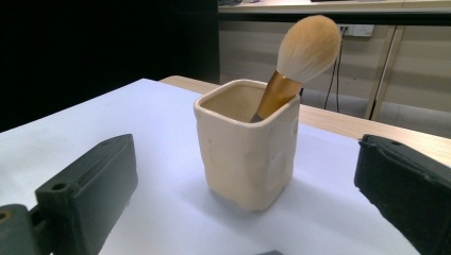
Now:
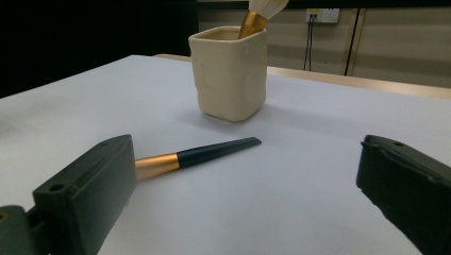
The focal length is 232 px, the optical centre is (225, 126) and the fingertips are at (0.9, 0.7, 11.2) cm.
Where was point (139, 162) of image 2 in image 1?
out of view
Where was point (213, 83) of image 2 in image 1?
[223, 165]
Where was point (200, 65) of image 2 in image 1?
[207, 141]
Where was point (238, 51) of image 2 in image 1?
[259, 137]
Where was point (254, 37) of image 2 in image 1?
[282, 113]
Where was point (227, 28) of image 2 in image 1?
[247, 82]
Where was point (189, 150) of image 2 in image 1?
out of view
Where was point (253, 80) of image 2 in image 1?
[279, 163]
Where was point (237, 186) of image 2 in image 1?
out of view
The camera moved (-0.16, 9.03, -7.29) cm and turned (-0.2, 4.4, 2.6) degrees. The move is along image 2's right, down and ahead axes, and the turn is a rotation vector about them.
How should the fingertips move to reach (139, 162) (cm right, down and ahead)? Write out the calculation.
In image 1: out of view, so can't triangulate
Depth ≈ 23.2 cm
Right of the camera = (x - centre x) × depth / focal length = (139 - 225) × 23.2 / 232 = -8.6 cm
Down from the camera = (y - centre y) × depth / focal length = (162 - 126) × 23.2 / 232 = 3.6 cm
From the fingertips = (right, down, depth) - fingertips = (-8.6, 3.6, 23.2) - (0.9, 0.7, 11.2) = (-9.5, 2.9, 12.0) cm
Is that point where the fingertips would close? no
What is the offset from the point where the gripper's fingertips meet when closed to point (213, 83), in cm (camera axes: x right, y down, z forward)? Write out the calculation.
In image 1: (223, 165)
Lens distortion: small
Corrected for the turn = (223, 165) rotated by (0.2, -4.4, -2.6) degrees = (207, 165)
Disparity in y = 165 - 83 = 82 px
Pixels from centre = 165 - 126 = 39 px
Depth = (focal length × move down - pixels from centre × move ahead) / disparity = (232 × 9.03 - 39 × (-7.29)) / 82 = (2094.96 - (-284.31)) / 82 = 2379.27 / 82 = 29.0 cm
Right of the camera = (x - centre x) × depth / focal length = (213 - 225) × 29.0 / 232 = -1.5 cm
Down from the camera = (y - centre y) × depth / focal length = (83 - 126) × 29.0 / 232 = -5.4 cm
From the fingertips = (right, down, depth) - fingertips = (-1.5, -5.4, 29.0) - (0.9, 0.7, 11.2) = (-2.4, -6.1, 17.8) cm
Is that point where the fingertips would close? no
